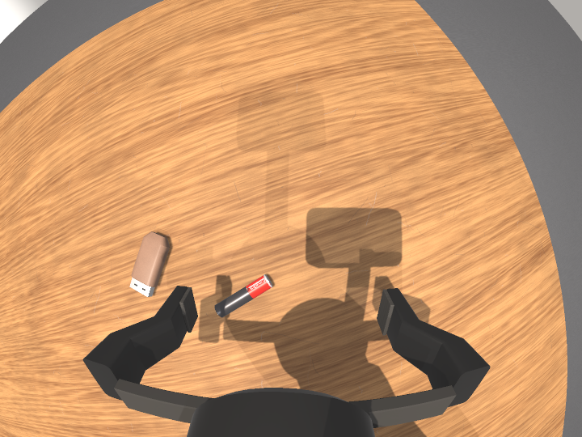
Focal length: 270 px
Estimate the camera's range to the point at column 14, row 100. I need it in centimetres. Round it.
Its depth is about 25 cm.
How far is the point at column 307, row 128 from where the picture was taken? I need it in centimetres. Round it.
21 cm.
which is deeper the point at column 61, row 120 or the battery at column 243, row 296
The point at column 61, row 120.
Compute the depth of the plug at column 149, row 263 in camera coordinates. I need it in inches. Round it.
The camera is 7 in from the plug at column 149, row 263.
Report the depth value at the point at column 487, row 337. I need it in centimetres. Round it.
17 cm.
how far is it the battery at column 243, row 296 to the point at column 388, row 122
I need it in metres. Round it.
I'd say 0.18 m.
